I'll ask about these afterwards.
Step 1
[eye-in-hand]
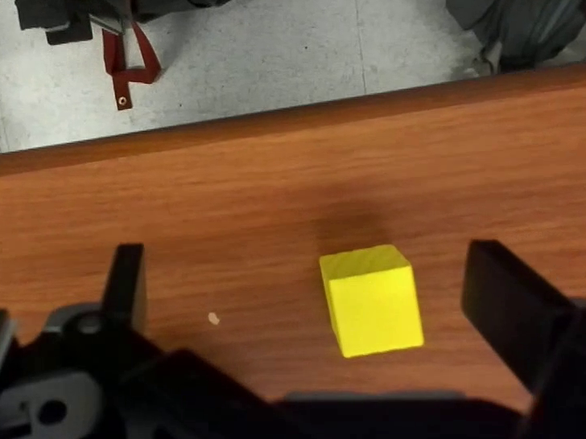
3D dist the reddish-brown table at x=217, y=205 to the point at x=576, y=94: 14 centimeters.
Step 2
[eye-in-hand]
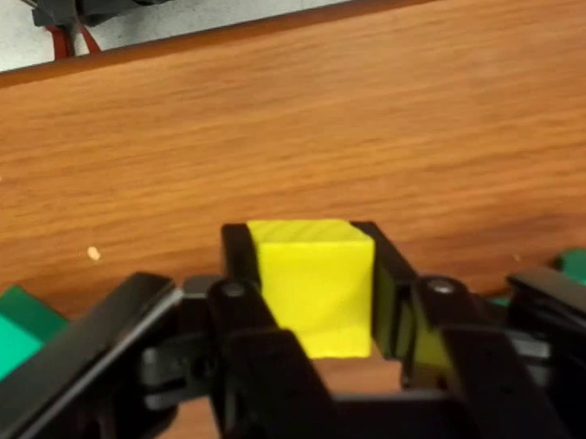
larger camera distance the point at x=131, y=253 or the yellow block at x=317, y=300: The point at x=131, y=253.
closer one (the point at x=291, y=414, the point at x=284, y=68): The point at x=291, y=414.
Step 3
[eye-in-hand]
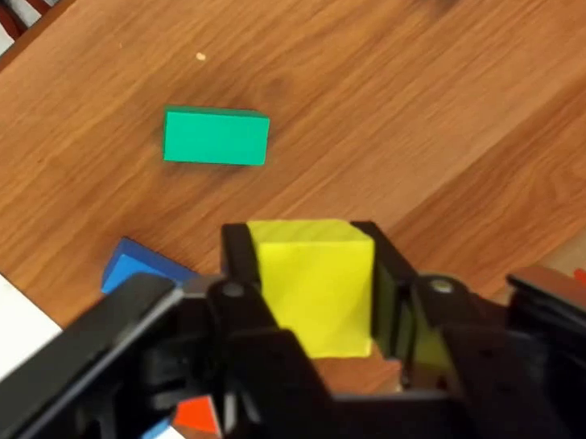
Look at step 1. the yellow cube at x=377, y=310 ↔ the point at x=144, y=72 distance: 76 centimeters.
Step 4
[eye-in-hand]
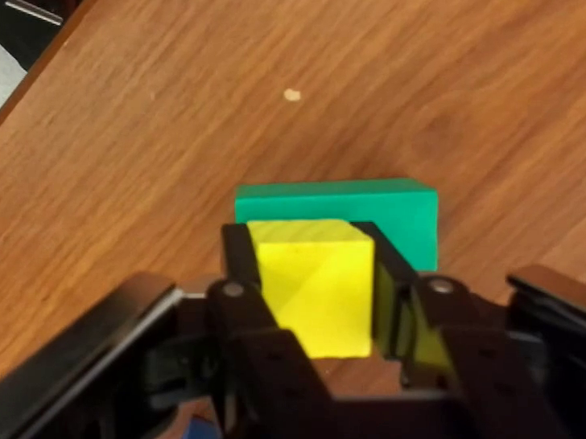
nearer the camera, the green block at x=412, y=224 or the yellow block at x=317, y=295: The yellow block.
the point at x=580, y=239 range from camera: 21 centimeters.
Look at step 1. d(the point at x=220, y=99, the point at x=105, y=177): 75 centimeters.
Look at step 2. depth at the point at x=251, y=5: 94 centimeters.
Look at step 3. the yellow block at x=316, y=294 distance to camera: 15 centimeters.
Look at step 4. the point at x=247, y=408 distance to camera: 9 centimeters.
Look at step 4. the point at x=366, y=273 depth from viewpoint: 15 centimeters.
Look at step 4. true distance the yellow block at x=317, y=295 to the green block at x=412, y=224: 5 centimeters.
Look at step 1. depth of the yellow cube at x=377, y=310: 22 centimeters.
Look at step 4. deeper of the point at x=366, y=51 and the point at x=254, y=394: The point at x=366, y=51.
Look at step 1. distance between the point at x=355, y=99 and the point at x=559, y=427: 17 centimeters.
